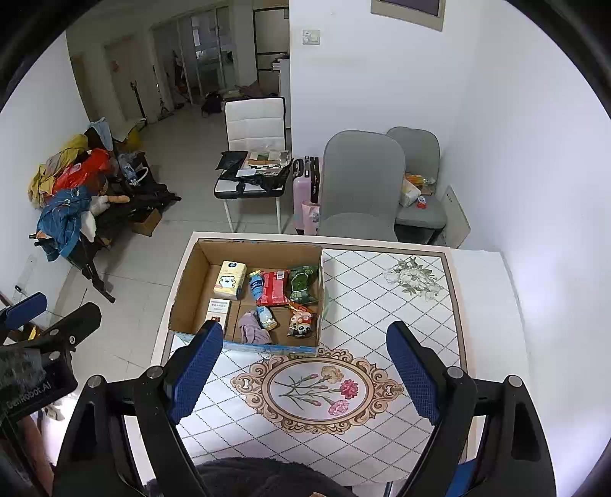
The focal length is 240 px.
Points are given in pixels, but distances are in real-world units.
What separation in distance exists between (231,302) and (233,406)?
0.274 metres

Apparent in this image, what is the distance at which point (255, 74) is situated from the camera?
2.973 metres

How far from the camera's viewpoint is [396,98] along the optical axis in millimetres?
1028

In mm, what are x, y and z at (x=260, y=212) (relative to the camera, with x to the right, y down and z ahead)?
(-338, -367, 1814)

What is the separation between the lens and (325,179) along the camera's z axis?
1.051m

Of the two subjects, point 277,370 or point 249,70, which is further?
point 249,70

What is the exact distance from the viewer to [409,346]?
88mm

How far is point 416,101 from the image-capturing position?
1.003 metres

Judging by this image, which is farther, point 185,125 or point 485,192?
point 185,125

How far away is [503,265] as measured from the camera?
0.684 metres

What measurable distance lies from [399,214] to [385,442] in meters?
1.114

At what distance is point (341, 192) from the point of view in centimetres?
109.9

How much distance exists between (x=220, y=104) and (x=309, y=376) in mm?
4058

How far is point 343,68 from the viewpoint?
0.933m

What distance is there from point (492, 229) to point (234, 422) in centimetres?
119.7

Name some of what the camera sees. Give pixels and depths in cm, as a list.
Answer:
- cardboard box [191, 283]: 56.4 cm
- white chair [255, 124]: 136.4 cm
- table [401, 306]: 60.8 cm
- green pack [303, 283]: 58.4 cm
- yellow tissue pack [229, 280]: 58.9 cm
- crumpled purple cloth [253, 327]: 52.3 cm

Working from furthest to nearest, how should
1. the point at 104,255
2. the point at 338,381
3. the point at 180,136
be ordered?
1. the point at 180,136
2. the point at 104,255
3. the point at 338,381

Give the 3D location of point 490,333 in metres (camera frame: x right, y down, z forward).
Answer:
(0.596, 0.235, 0.540)
